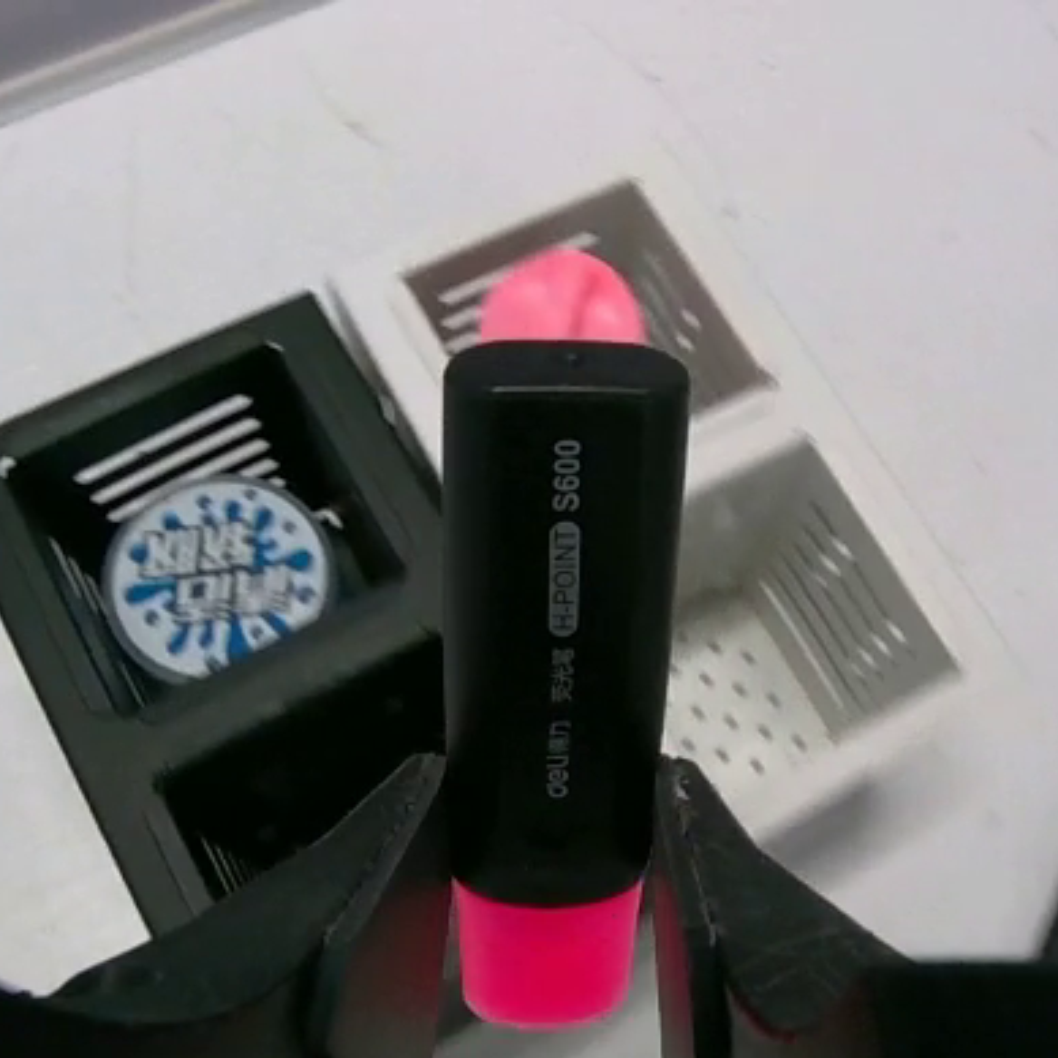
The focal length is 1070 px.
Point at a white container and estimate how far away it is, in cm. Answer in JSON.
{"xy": [825, 637], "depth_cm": 33.7}
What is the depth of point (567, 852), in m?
0.132
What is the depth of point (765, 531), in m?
0.334
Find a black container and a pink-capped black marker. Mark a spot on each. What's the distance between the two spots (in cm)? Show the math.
Black container: at (210, 776), depth: about 25.7 cm
Pink-capped black marker: at (561, 428), depth: about 10.7 cm
Difference across the image: about 10.2 cm
Depth difference = 25.7 - 10.7 = 15.0 cm
Distance = sqrt(difference across the image^2 + depth difference^2) = sqrt(10.2^2 + 15.0^2) = 18.1 cm
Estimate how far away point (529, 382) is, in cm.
10.6
